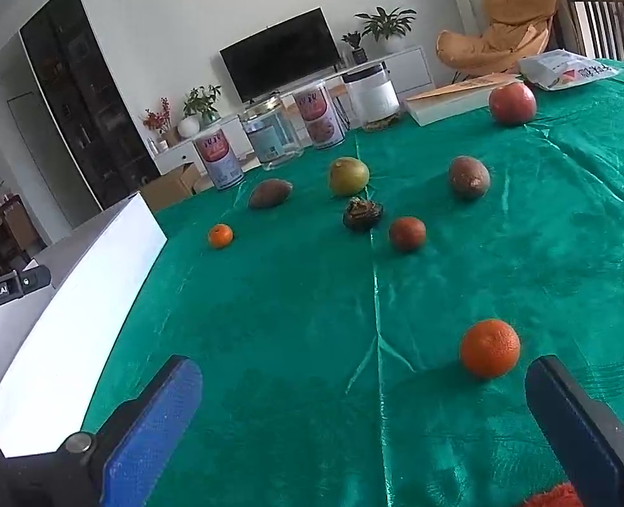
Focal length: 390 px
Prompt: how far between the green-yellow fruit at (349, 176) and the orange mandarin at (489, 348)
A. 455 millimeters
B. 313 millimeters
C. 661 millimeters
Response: B

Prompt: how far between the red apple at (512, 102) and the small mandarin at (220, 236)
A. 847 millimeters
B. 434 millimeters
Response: B

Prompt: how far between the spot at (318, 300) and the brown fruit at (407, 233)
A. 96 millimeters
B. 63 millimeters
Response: A

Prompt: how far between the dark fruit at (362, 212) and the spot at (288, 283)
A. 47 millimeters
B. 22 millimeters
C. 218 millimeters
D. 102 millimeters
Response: D

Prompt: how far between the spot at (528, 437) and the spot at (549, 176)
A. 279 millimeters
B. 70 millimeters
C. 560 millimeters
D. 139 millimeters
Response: A

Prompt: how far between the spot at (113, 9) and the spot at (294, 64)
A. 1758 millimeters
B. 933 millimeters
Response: A

